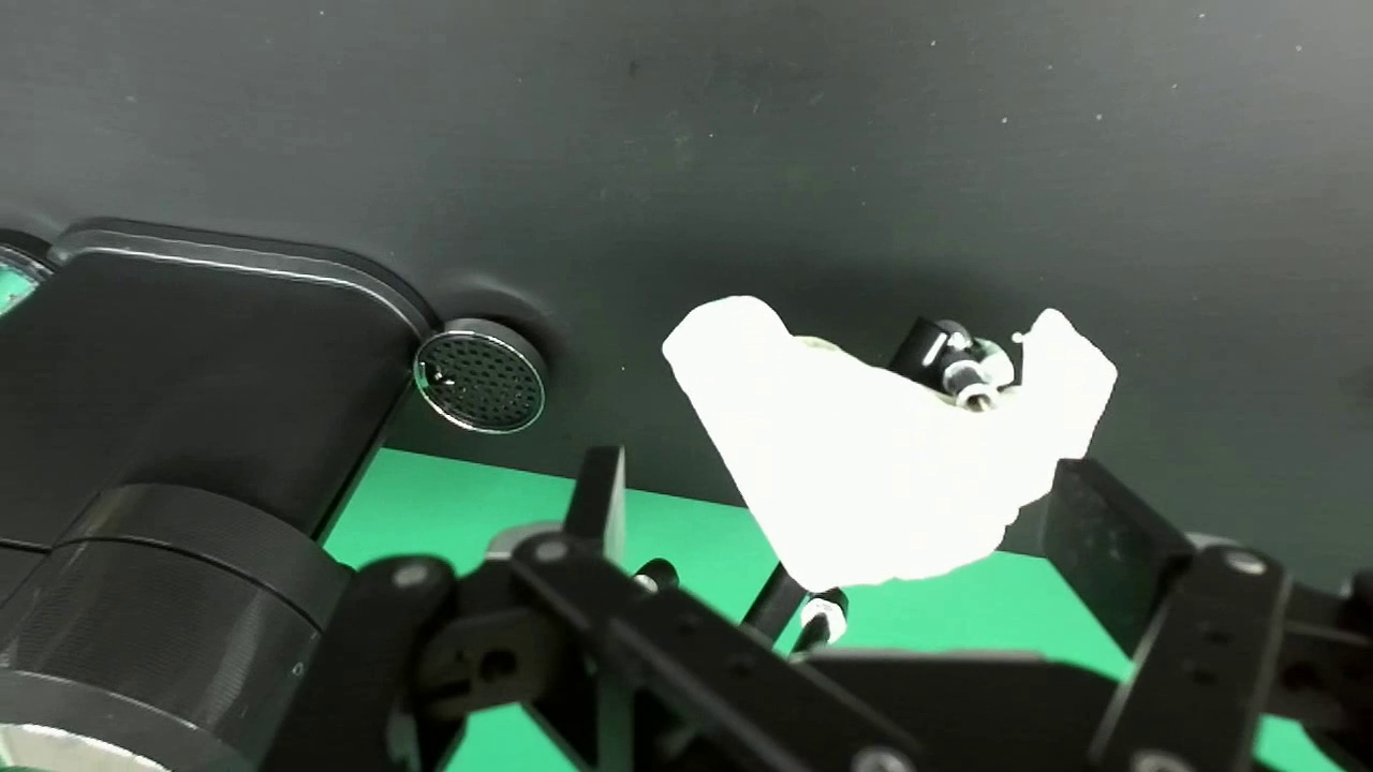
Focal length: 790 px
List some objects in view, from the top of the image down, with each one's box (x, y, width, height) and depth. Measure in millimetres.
- white cloth: [663, 297, 454, 295], 317 mm
- black metal fitting: [888, 317, 121, 94], 324 mm
- black perforated disc: [414, 320, 131, 114], 531 mm

